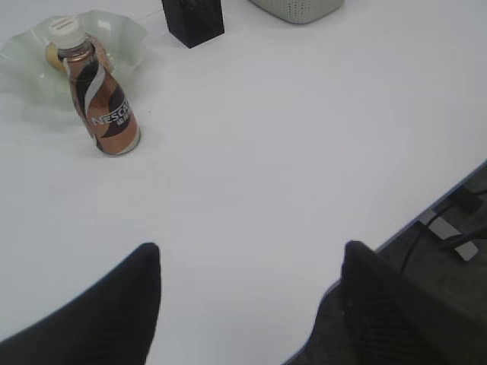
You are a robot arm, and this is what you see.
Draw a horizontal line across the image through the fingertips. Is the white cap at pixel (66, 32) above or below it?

above

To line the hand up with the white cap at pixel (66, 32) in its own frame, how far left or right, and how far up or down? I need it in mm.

174 mm left / 66 mm up

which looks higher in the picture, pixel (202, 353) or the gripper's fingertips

the gripper's fingertips

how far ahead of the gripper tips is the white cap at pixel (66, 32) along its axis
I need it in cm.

28.2 cm

